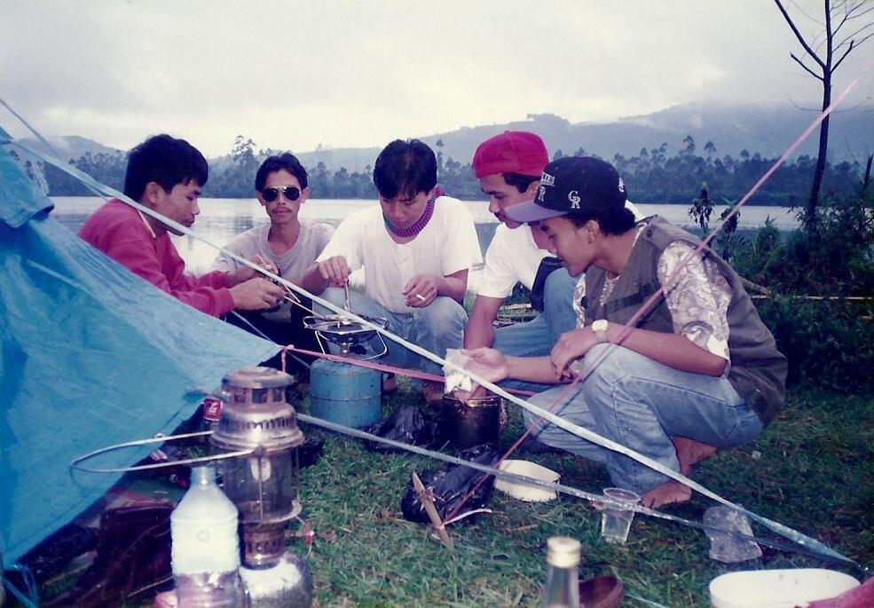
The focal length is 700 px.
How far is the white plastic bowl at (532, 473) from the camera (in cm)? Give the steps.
Edges: (495, 478), (557, 495)
Physical size ≈ 25.8 cm
Apparent size = √((557 − 495)² + (495 − 478)²) = 64 px
Depth = focal length × physical size / apparent size = 700 × 25.8 / 64 = 282.2 cm
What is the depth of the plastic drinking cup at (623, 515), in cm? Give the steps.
Edges: (621, 488), (621, 544)
Physical size ≈ 19.6 cm
Apparent size = 544 − 488 = 56 px
Depth = focal length × physical size / apparent size = 700 × 19.6 / 56 = 245.0 cm
